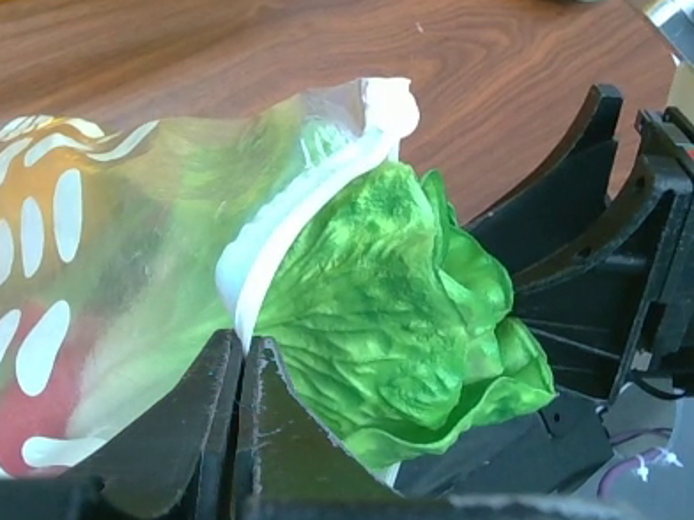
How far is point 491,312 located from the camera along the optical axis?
0.715 ft

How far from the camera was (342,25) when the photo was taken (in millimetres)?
499

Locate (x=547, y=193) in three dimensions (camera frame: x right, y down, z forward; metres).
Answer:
(0.094, -0.032, 0.334)

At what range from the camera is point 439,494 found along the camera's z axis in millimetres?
483

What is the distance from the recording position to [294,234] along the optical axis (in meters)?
0.162

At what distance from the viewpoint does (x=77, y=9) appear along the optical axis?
0.402 m

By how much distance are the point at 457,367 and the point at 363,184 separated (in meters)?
0.057

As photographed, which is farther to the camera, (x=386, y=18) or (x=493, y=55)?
(x=493, y=55)

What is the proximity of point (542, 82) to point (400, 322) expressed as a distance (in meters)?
0.463

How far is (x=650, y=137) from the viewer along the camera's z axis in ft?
0.919

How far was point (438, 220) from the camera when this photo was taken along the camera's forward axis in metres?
0.199

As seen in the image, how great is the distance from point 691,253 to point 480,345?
10.7 cm

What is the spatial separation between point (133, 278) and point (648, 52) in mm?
619

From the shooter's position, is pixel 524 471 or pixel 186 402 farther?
pixel 524 471

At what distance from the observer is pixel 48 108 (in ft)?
1.269

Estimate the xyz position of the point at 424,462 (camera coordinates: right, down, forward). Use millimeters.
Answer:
(51, 137, 480)

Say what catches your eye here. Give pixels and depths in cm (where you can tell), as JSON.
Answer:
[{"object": "pale zipper strip", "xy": [277, 229], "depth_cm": 15.8}, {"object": "leafy green plastic lettuce", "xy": [397, 299], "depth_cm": 18.9}, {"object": "clear white-dotted zip-top bag", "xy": [87, 229]}]

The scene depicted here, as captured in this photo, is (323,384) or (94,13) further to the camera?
(94,13)
